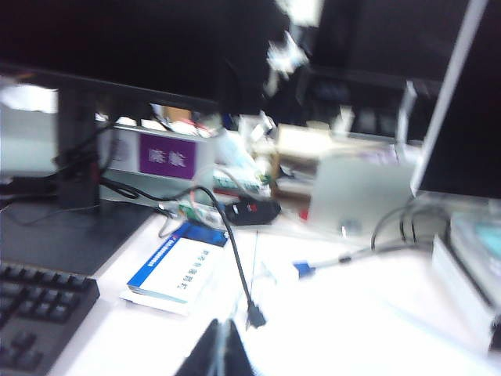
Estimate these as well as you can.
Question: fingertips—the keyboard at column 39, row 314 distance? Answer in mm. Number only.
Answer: 401

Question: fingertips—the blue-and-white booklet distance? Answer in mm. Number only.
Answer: 440

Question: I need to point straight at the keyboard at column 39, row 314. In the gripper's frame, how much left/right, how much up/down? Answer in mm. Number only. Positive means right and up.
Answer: -238, -239

